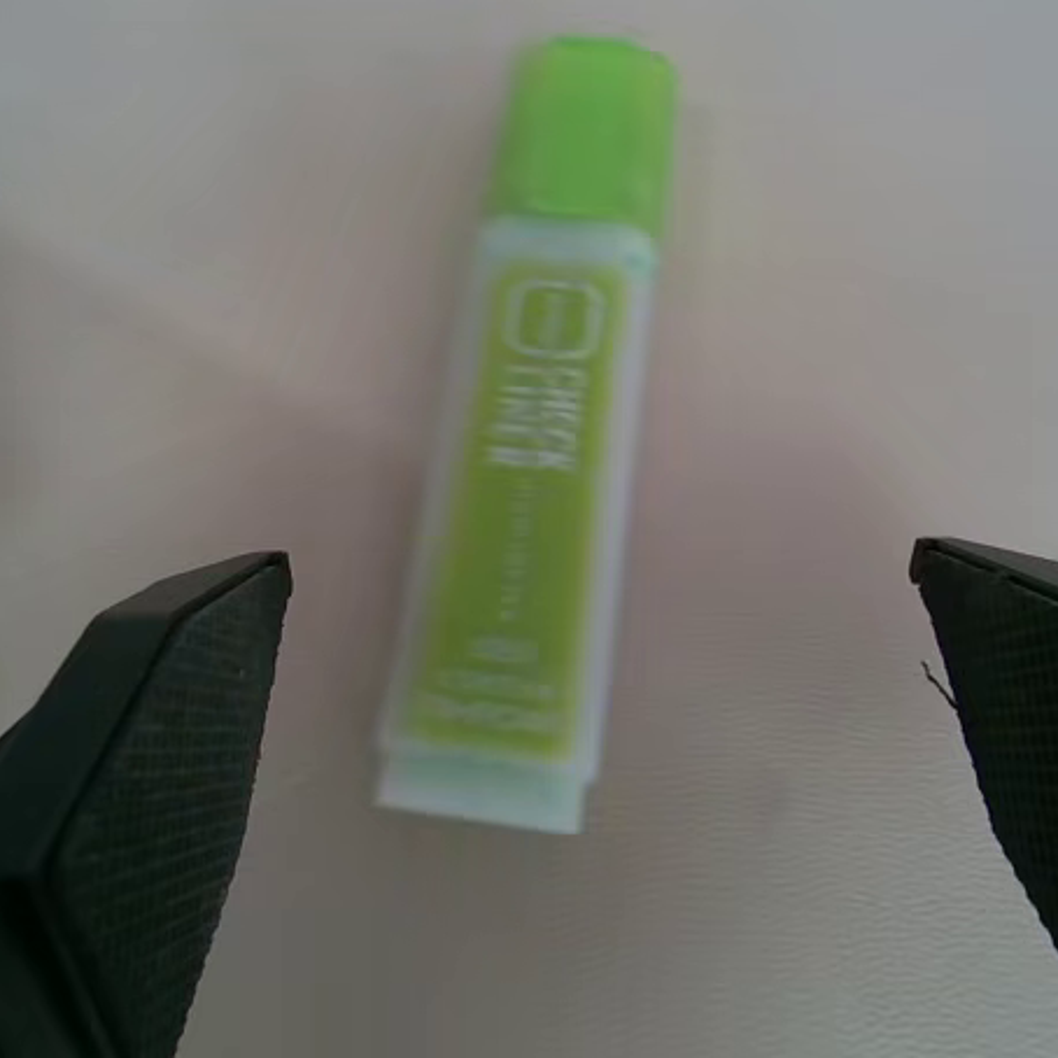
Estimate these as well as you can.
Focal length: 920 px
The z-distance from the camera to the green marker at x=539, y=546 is 11.4 centimeters.
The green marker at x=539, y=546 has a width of 2.4 centimeters.
